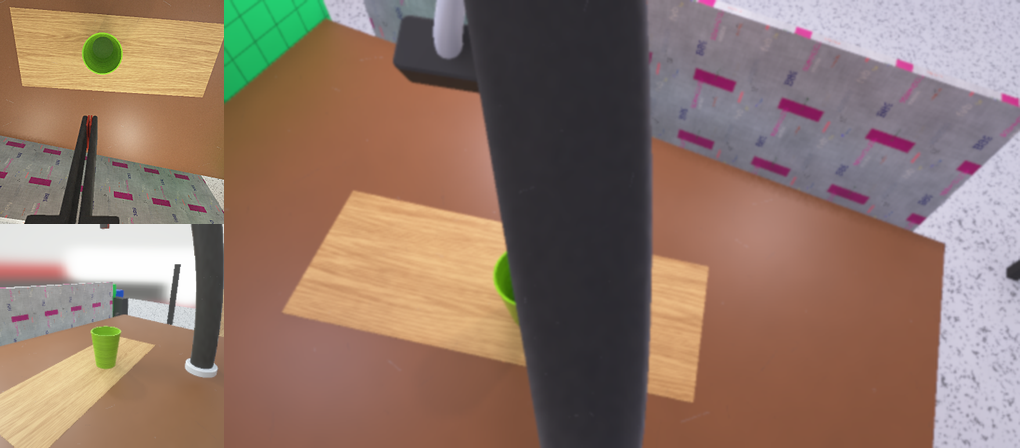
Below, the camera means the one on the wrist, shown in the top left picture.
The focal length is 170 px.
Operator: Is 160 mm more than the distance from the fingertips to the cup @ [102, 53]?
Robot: no
